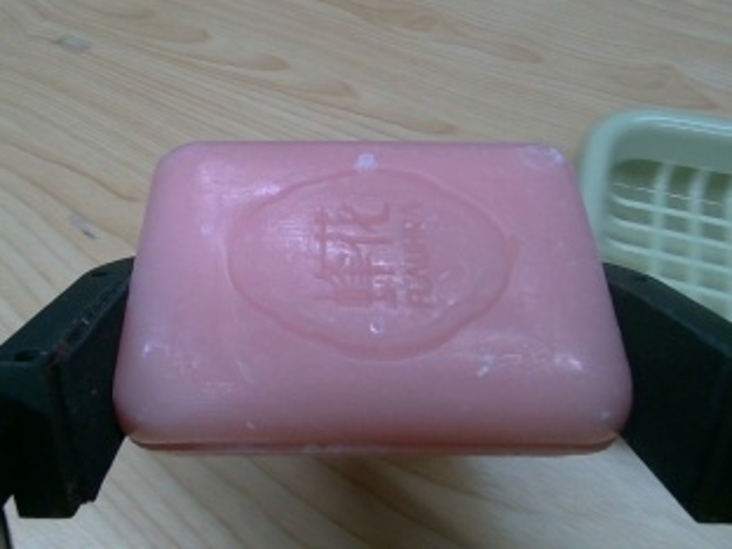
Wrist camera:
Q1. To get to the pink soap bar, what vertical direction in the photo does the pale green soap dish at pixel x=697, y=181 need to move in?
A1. down

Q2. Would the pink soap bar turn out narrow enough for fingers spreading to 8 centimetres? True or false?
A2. True

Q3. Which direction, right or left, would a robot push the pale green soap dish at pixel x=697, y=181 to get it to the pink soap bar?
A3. left

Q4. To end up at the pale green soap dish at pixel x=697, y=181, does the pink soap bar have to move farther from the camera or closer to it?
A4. farther

